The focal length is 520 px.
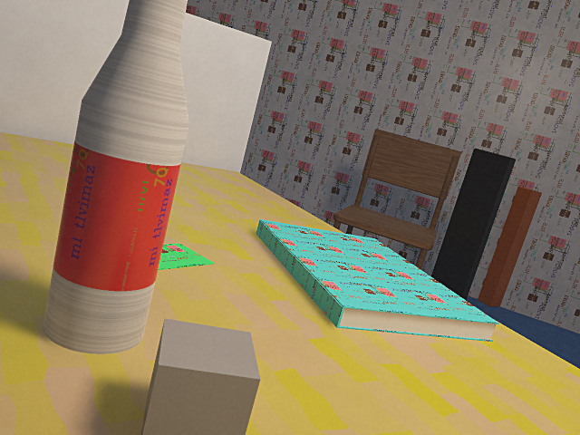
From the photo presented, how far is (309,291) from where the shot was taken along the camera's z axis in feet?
1.602

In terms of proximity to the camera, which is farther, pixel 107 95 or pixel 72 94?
pixel 72 94

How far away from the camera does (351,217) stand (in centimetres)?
228.9

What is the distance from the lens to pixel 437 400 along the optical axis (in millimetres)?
356

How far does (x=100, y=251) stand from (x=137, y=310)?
0.046 m

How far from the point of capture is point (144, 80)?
0.275 meters

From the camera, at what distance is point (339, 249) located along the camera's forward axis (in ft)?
1.982

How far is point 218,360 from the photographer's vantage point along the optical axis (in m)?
0.241

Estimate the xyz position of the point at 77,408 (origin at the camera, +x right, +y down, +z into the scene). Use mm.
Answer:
(-103, 92, 254)

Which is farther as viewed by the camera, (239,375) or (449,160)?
(449,160)

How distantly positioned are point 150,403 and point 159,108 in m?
0.148

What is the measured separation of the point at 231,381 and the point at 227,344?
0.028 metres

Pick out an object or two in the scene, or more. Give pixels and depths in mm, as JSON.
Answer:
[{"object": "block", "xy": [201, 381], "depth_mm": 230}, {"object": "book", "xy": [372, 285], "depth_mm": 505}]

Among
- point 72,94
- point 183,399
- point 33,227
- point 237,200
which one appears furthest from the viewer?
point 72,94

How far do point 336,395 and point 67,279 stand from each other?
0.175 metres

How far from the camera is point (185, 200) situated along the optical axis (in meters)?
0.725

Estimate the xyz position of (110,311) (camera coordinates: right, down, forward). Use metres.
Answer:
(-0.102, 0.053, 0.298)

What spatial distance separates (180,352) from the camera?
24.0 centimetres
